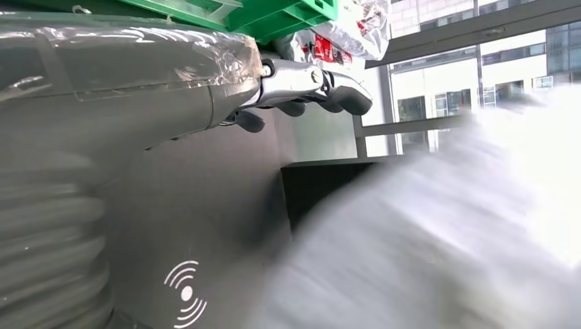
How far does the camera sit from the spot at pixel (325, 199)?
33.8 cm

